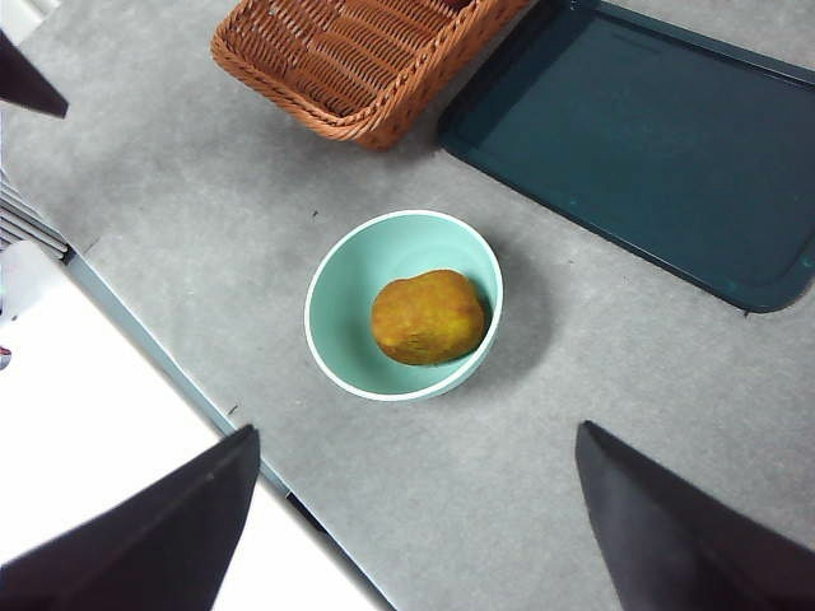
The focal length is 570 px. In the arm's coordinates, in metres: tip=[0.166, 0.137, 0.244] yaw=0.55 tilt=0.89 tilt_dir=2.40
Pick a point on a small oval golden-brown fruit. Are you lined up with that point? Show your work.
Small oval golden-brown fruit: pixel (425, 315)
Spot straight below the gripper: (544, 538)
Gap right in the picture: about -0.051 m
Gap up in the picture: about 0.117 m
Picture right, in the arm's axes = (cos(yaw), sin(yaw)) = (cos(0.55), sin(0.55)) = (0.853, 0.523)
Picture up, in the arm's axes = (-sin(yaw), cos(yaw)) = (-0.523, 0.853)
Move = gap right * picture right + gap up * picture up = -0.051 * (0.853, 0.523) + 0.117 * (-0.523, 0.853) = (-0.105, 0.073) m
New position = tip + move = (0.166, 0.137) + (-0.105, 0.073) = (0.061, 0.210) m
Distance to move = sqrt((-0.105)^2 + 0.073^2) = 0.128 m
Lined up (within 0.02 m)? 0.128 >= 0.02, so no
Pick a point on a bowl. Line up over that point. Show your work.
Bowl: pixel (409, 242)
Spot straight below the gripper: (544, 538)
Gap right in the picture: about -0.065 m
Gap up in the picture: about 0.175 m
Picture right, in the arm's axes = (cos(yaw), sin(yaw)) = (cos(0.55), sin(0.55)) = (0.853, 0.523)
Picture up, in the arm's axes = (-sin(yaw), cos(yaw)) = (-0.523, 0.853)
Move = gap right * picture right + gap up * picture up = -0.065 * (0.853, 0.523) + 0.175 * (-0.523, 0.853) = (-0.147, 0.115) m
New position = tip + move = (0.166, 0.137) + (-0.147, 0.115) = (0.019, 0.252) m
Distance to move = sqrt((-0.147)^2 + 0.115^2) = 0.187 m
Lined up to begin with (within 0.02 m)? 0.187 >= 0.02, so no
